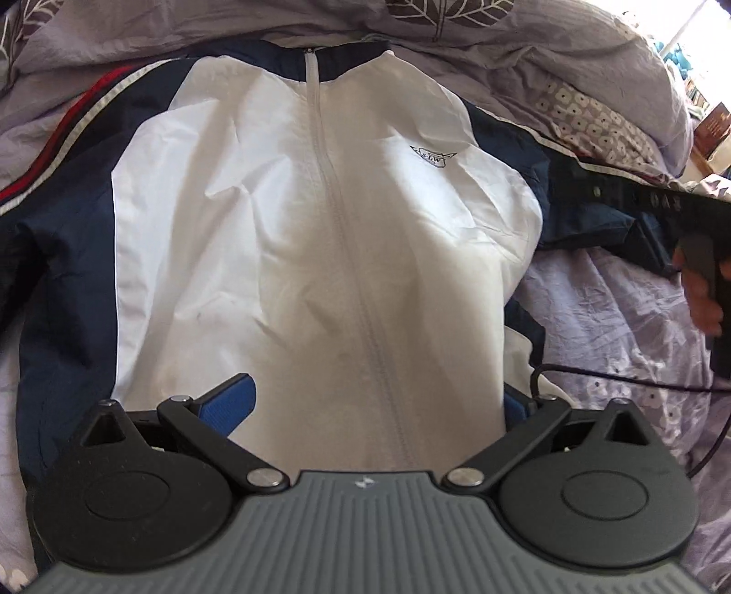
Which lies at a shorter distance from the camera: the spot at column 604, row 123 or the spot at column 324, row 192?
The spot at column 324, row 192
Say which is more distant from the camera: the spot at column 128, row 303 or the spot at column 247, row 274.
The spot at column 247, row 274
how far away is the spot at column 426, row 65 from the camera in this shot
35.1 centimeters
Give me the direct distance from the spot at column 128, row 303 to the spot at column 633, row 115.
63.2 centimeters
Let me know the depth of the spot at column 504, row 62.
34.5 centimeters
